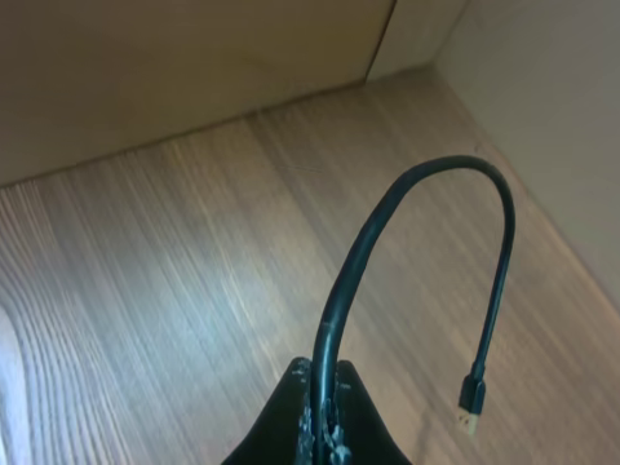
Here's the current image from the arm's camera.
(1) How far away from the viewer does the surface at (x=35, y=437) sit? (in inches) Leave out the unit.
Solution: 13.0
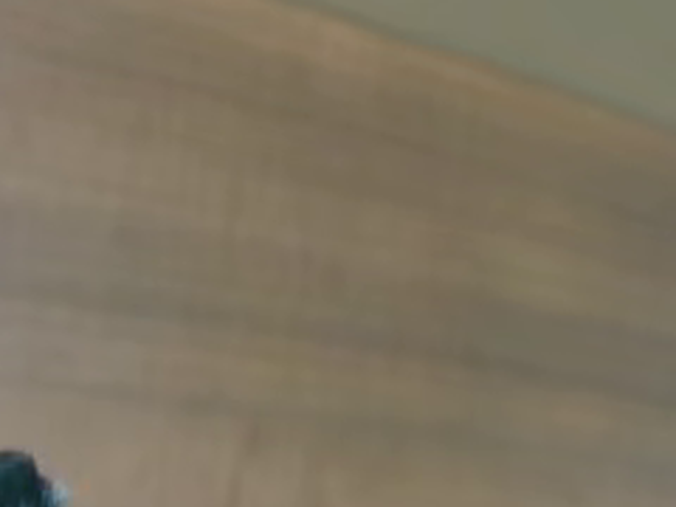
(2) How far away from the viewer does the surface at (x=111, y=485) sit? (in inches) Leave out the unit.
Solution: 15.6
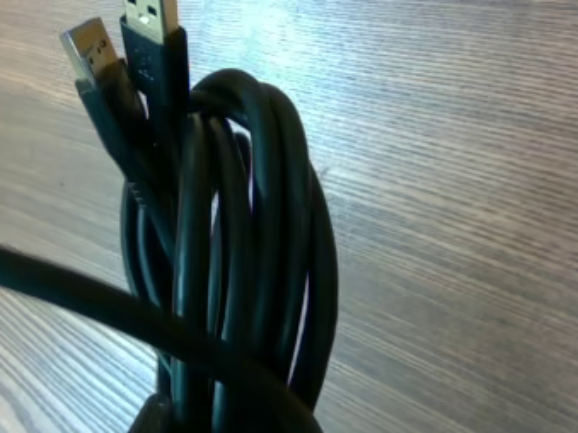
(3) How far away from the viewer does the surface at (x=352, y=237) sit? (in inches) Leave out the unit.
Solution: 11.2
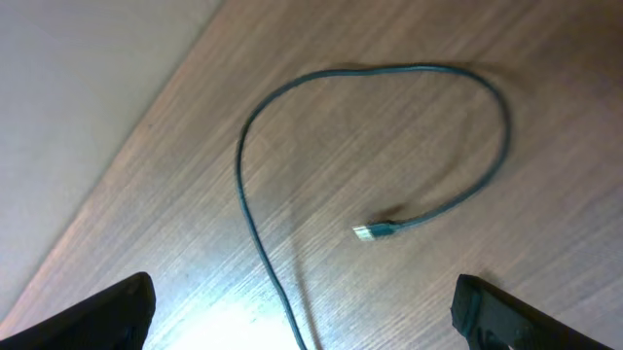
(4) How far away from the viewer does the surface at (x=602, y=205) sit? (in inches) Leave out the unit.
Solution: 8.4
